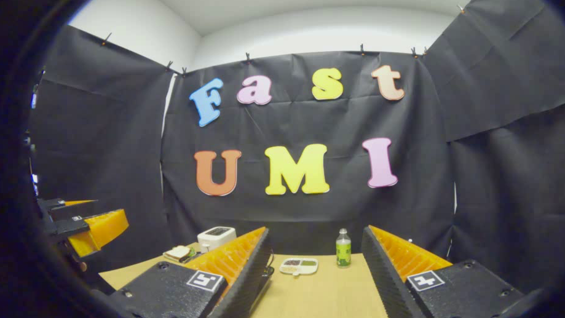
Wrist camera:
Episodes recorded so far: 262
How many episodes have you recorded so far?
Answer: I have recorded 262 episodes so far.
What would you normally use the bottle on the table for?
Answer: A bottle like that is normally used for holding a liquid, such as a drink.
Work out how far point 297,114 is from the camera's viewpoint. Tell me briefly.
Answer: Looks like 118.6 cm.
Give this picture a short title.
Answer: Robot gripper facing a colourful letter wall
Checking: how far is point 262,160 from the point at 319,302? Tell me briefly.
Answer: approx 89.1 cm
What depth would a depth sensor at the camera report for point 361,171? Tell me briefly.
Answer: It's 101.0 cm away.
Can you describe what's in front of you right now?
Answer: A light wooden table stands before a black cloth backdrop that has big colourful letters on it. On the table are a small bottle with a green label, a white and greenish object lying flat, and a white boxy item. My gripper's black and orange fingers reach in from the bottom, and another orange and black piece shows at the left.
